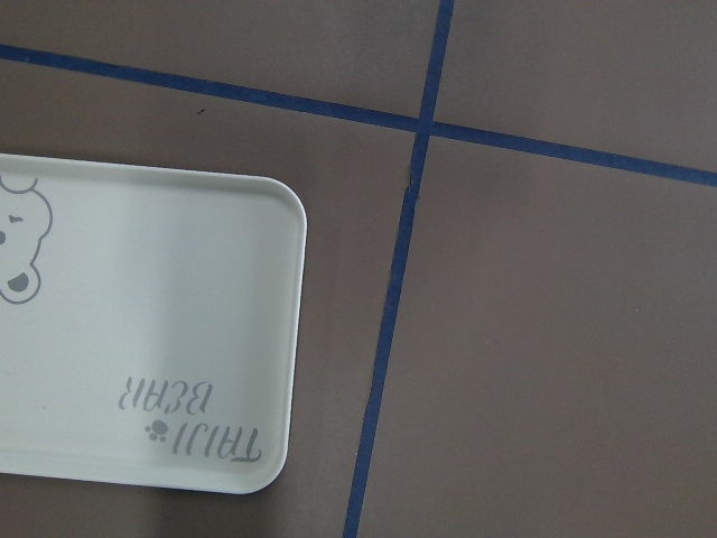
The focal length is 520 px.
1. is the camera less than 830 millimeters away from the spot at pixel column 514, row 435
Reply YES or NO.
YES.
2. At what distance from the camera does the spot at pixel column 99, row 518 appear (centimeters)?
37.5 centimeters.
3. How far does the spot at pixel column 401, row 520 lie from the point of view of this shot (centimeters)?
38.0 centimeters.
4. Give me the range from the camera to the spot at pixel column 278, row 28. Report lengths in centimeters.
37.3 centimeters.
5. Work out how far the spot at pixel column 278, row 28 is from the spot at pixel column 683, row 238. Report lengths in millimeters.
333 millimeters.
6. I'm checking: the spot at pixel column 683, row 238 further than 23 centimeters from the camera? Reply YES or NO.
YES.
